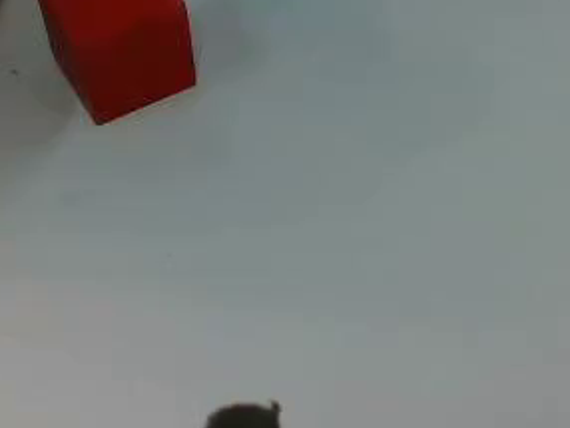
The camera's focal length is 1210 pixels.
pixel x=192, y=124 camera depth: 0.519 meters
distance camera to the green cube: green cube not found
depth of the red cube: 0.489 meters
